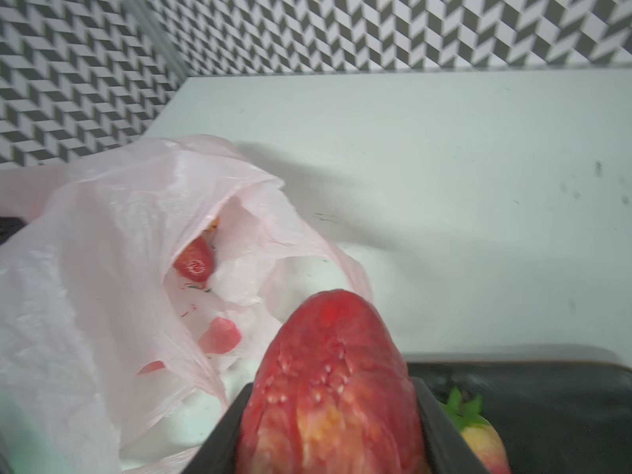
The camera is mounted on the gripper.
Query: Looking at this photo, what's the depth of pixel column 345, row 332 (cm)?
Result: 7.8 centimeters
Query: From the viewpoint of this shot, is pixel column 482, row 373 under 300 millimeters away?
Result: Yep
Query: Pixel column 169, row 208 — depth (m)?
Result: 0.255 meters
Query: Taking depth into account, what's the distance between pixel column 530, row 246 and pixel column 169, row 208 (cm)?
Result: 35.9 centimeters
